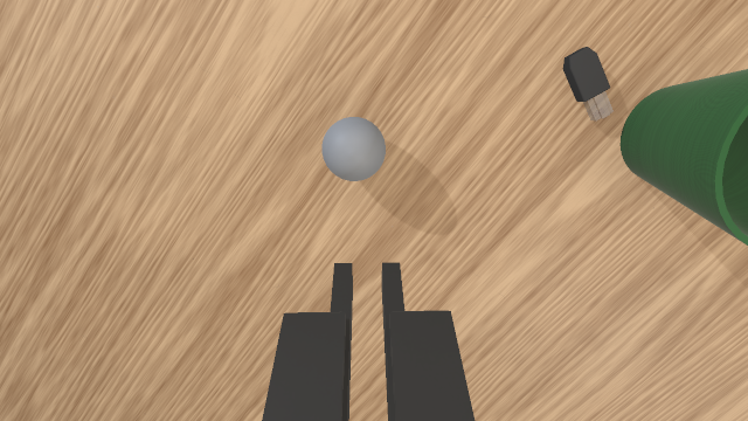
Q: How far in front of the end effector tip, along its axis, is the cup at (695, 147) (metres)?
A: 0.074 meters
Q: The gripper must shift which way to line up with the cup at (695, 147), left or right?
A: right
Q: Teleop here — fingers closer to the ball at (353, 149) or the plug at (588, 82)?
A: the ball
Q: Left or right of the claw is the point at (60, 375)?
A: left
